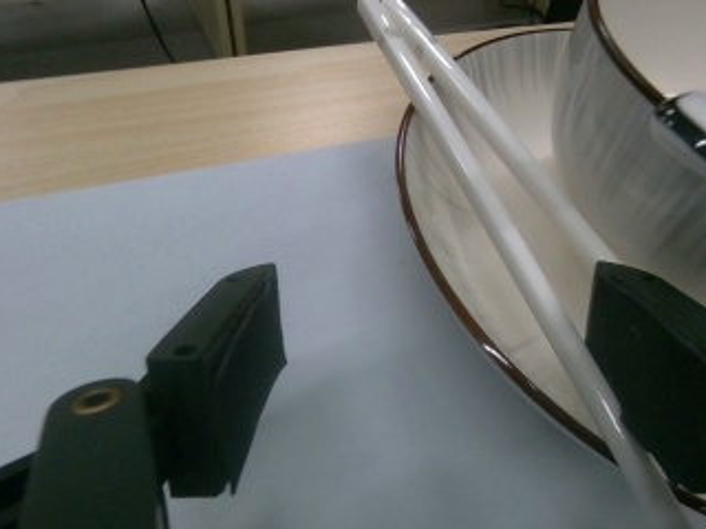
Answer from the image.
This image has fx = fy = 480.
<question>Measure the straight-line distance from the bowl at (625, 210) to the surface at (424, 494).
Options: 5cm | 8cm</question>
<answer>8cm</answer>
<question>distance camera the bowl at (625, 210)
Options: 18cm | 5cm | 2cm | 9cm</question>
<answer>9cm</answer>
<question>camera to the surface at (629, 71) distance pls
Options: 8cm | 5cm</question>
<answer>8cm</answer>
